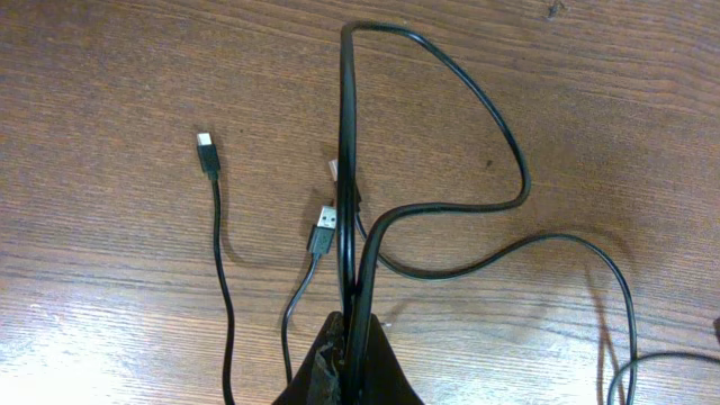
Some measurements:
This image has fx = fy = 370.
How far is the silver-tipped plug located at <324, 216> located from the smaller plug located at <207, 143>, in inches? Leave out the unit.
3.2

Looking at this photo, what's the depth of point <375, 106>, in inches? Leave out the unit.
8.8

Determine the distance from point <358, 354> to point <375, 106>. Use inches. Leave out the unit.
7.0

